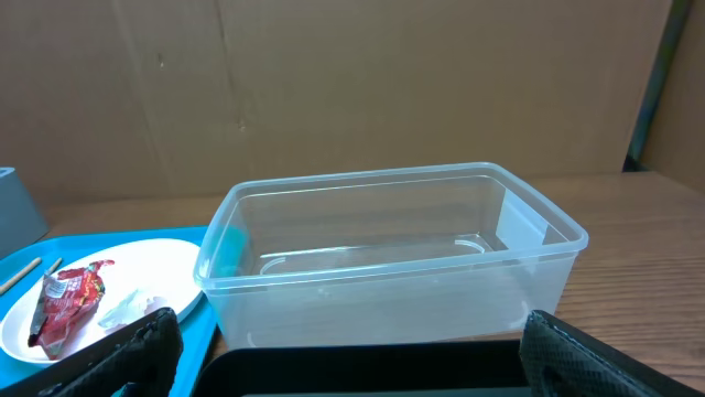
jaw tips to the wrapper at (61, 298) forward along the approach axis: 20.8 centimetres
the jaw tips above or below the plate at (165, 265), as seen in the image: Below
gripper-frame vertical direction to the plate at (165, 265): Down
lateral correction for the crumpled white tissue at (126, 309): Left
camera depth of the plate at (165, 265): 41.7 centimetres
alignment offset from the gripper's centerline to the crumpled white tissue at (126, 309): 22.9 centimetres to the left and 18.3 centimetres down
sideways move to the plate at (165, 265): 21.7 centimetres to the left
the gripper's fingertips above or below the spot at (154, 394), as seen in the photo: Above
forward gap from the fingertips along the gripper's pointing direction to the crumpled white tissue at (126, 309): 20.7 centimetres
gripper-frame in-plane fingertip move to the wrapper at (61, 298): 29.2 centimetres to the left and 17.0 centimetres down
